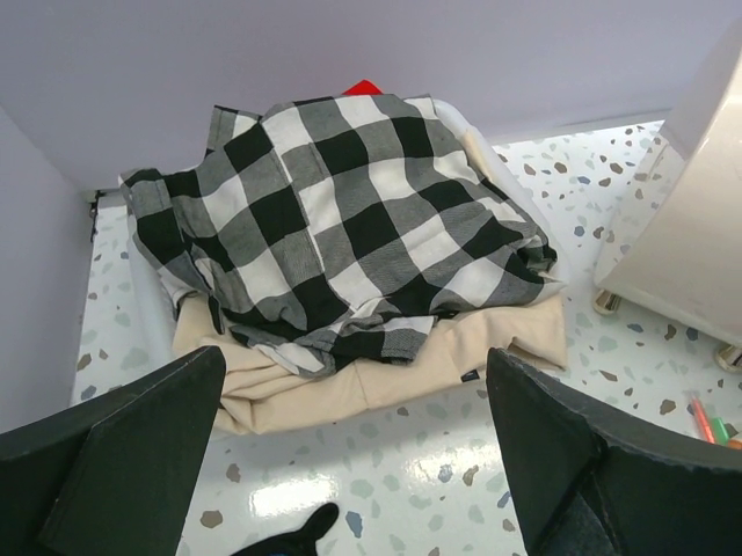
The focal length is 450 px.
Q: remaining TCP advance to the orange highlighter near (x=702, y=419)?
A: 97 millimeters
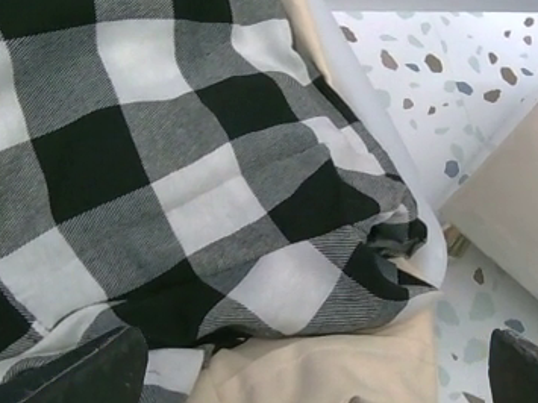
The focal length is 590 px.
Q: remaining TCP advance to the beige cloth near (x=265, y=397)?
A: 26 millimeters
